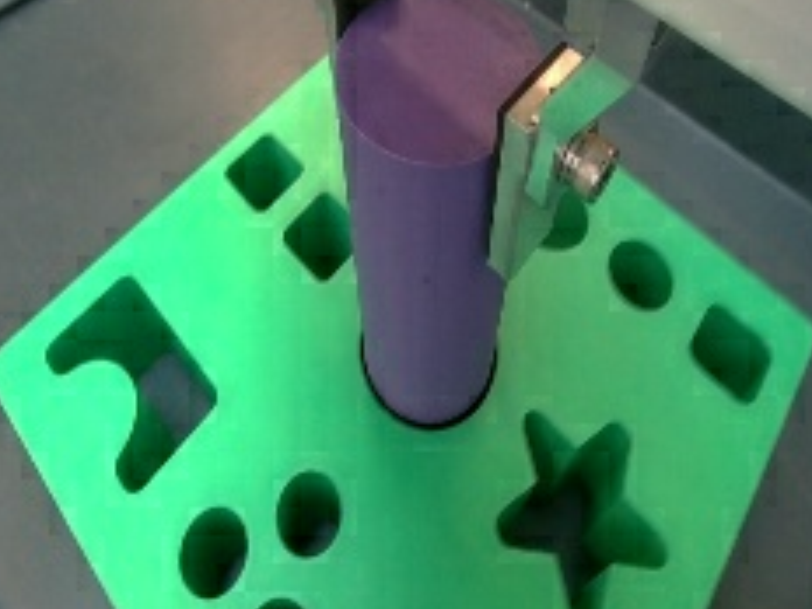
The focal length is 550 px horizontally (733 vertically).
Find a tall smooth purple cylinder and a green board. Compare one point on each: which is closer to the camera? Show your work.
Tall smooth purple cylinder: at (425, 75), depth ≈ 12.3 cm
Green board: at (285, 551), depth ≈ 17.7 cm
Depths: 12.3 < 17.7
Closer to the camera: tall smooth purple cylinder
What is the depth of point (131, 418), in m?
0.19
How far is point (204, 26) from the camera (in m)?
0.36
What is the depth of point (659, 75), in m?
0.33
